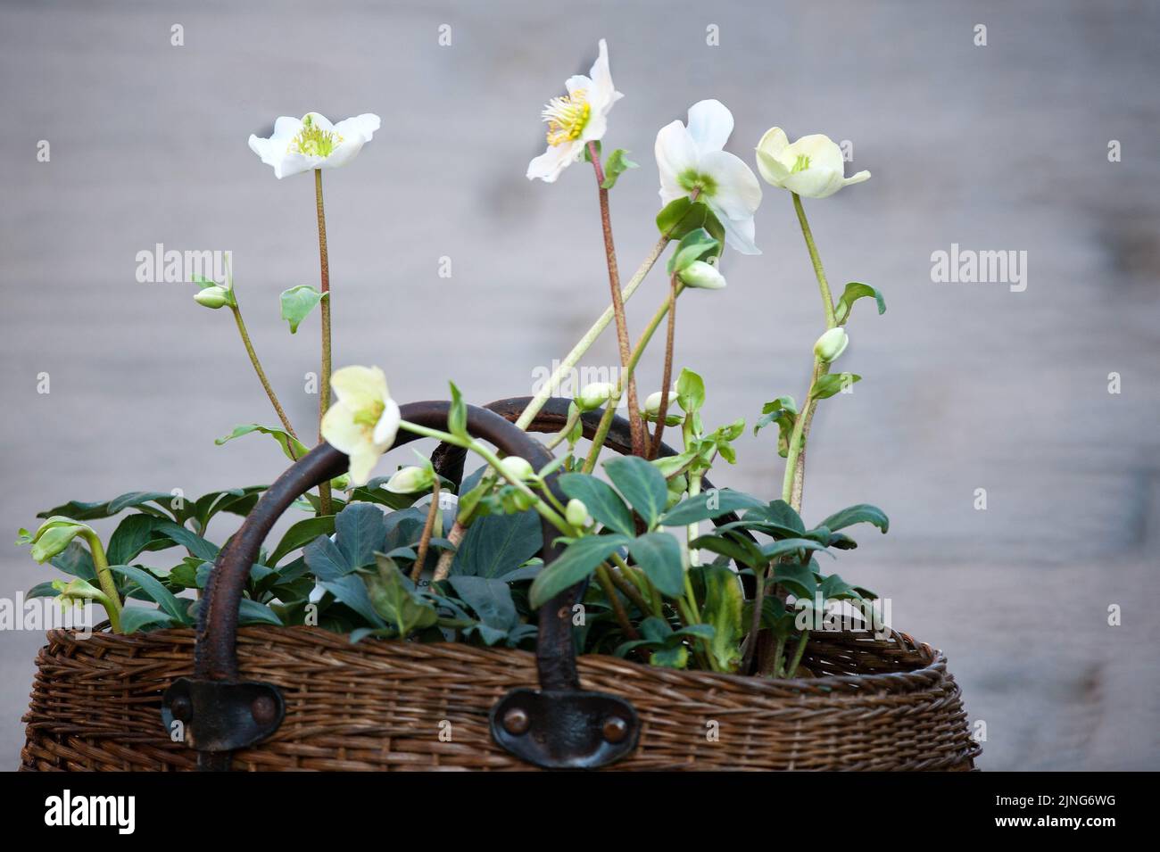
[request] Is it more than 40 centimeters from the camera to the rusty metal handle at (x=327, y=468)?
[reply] Yes
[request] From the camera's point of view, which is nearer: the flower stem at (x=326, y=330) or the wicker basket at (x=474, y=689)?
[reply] The wicker basket is the nearer one.
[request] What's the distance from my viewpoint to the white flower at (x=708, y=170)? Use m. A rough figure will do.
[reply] Its depth is about 0.69 meters.
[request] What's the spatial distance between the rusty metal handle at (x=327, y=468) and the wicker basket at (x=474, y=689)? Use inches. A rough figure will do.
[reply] That's roughly 4 inches.
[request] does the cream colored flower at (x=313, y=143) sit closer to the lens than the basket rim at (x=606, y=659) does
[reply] No
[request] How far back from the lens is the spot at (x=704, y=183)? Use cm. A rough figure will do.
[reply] Around 69 centimeters.
